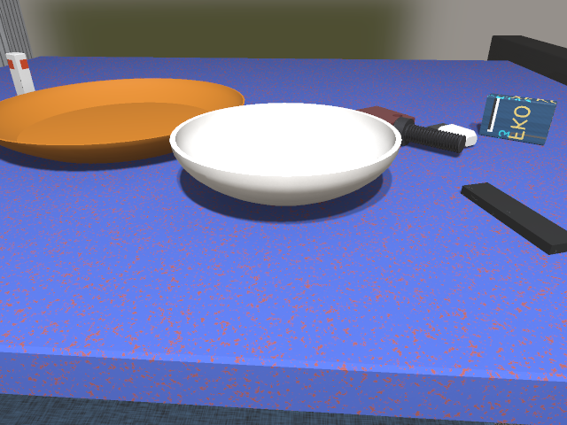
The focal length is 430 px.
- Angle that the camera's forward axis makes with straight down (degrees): 62
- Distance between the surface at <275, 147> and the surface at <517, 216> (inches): 7.3
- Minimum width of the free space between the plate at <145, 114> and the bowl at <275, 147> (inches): 0.4
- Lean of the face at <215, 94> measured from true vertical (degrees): 47
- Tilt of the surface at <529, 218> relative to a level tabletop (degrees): 0
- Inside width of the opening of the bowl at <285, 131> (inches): 5.9
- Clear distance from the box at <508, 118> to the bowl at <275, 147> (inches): 5.7
